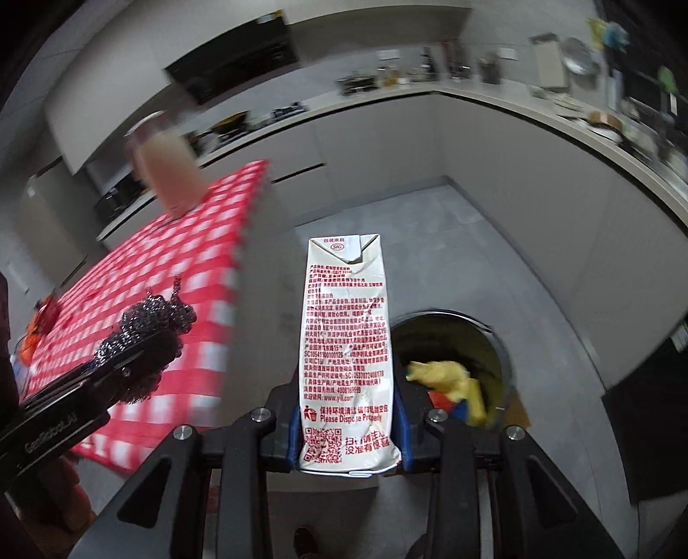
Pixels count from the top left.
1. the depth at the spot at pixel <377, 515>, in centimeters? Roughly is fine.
That's 69 centimeters.
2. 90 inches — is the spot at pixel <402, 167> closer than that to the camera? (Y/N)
Y
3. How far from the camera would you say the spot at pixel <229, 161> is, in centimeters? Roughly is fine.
147 centimeters, roughly.
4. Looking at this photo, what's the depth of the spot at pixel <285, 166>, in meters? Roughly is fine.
1.60 meters, roughly.
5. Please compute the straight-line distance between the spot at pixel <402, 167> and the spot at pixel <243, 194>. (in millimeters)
Looks like 1590 millimeters.
